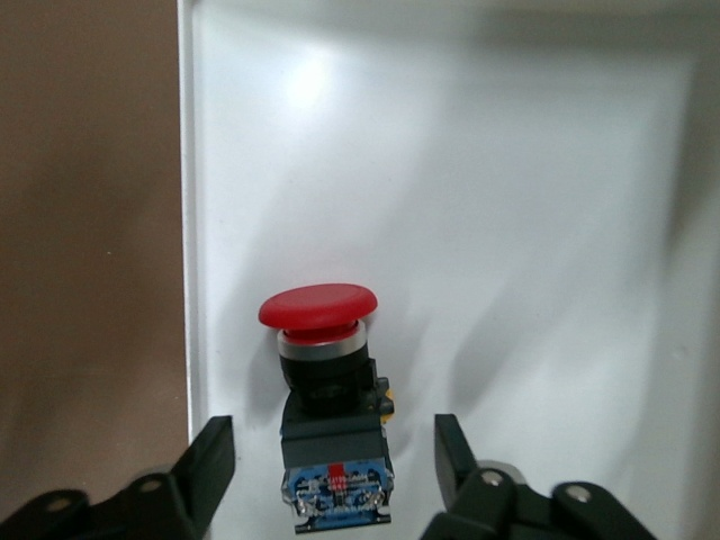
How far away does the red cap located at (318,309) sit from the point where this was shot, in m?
0.205 meters
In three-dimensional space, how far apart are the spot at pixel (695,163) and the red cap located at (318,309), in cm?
21.8 centimeters
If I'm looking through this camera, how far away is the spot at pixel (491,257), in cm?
24.2 centimeters
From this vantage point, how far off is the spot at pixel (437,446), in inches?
5.7 inches
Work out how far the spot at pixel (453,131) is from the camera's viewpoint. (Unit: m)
0.233 meters
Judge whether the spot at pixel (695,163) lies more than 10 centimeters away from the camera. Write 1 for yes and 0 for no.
1
